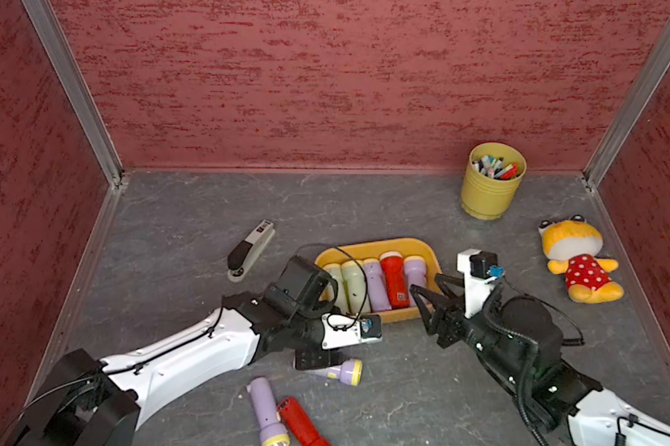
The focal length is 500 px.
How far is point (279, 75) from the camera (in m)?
1.048
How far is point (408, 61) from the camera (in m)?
1.016
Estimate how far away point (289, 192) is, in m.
1.204
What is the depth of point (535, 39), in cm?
98.5
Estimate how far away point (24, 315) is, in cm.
91.9
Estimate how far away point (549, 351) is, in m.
0.591
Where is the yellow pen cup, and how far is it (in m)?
(492, 182), 1.034 m
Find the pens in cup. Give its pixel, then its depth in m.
(497, 169), 1.099 m
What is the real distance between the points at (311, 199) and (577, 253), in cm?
58.5
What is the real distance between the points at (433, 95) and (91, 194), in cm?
81.7
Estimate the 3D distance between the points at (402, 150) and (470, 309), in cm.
57.3
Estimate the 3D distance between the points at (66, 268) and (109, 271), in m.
0.090
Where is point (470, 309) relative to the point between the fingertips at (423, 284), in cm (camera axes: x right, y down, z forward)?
5.3, 2.6, -7.8
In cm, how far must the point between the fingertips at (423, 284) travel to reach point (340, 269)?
23.7
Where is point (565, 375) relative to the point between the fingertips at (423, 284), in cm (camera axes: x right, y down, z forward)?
15.1, 9.4, -16.4
